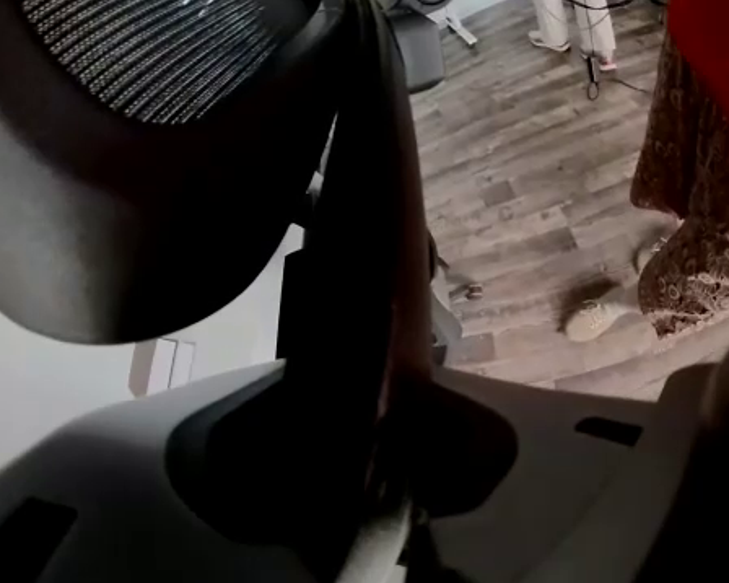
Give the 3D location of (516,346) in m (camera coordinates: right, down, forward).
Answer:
(0.545, 0.211, 0.836)

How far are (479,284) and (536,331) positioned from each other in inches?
10.86

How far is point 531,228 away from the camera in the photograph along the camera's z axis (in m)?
0.864

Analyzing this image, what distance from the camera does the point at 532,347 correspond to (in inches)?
31.59

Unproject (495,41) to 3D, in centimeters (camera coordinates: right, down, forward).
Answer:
(95.6, -160.9, 104.2)

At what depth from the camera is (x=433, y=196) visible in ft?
3.760

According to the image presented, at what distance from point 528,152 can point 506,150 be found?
0.099m

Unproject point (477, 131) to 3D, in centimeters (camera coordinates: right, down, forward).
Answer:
(61.3, -80.2, 105.6)

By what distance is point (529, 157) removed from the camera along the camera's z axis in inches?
35.03

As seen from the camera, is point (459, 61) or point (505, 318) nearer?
point (505, 318)

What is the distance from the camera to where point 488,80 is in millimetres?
1049

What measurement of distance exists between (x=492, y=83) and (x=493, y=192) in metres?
0.766

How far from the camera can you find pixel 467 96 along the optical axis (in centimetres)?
111.7

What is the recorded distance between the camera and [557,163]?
818 mm

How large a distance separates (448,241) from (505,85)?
99.6 cm

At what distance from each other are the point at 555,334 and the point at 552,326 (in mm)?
30

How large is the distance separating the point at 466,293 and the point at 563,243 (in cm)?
42.2

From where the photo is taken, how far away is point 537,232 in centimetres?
84.8

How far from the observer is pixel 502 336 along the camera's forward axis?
872 millimetres
